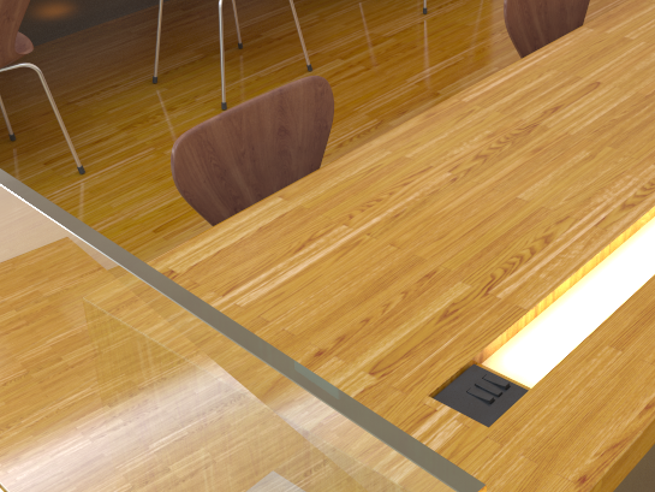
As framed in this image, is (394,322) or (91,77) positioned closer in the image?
(394,322)

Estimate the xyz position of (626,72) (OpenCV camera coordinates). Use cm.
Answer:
(62, -36, 215)

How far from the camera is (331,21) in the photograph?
4207 mm

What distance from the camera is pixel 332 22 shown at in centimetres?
419

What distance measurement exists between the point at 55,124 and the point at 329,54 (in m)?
1.02

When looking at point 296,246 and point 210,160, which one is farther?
point 210,160

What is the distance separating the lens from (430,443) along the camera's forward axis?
1267mm

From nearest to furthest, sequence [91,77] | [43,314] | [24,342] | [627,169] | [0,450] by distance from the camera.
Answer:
1. [43,314]
2. [24,342]
3. [627,169]
4. [0,450]
5. [91,77]

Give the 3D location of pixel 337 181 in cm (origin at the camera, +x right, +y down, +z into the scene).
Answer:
(2, -11, 182)

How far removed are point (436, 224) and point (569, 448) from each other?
523 millimetres

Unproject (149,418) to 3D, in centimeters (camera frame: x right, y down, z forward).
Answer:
(-23, 22, 144)

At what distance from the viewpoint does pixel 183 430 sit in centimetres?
137

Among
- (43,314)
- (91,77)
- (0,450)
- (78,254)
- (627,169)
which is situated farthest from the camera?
(91,77)

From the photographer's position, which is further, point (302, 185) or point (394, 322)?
point (302, 185)

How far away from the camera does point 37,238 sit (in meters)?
1.49

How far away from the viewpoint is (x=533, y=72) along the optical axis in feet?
7.13

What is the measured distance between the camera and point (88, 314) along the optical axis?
1459 mm

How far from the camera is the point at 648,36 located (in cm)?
232

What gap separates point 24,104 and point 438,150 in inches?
84.9

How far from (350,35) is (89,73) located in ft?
3.22

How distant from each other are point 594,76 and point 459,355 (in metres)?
0.97

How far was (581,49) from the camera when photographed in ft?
7.44

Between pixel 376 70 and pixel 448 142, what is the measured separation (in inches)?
74.3
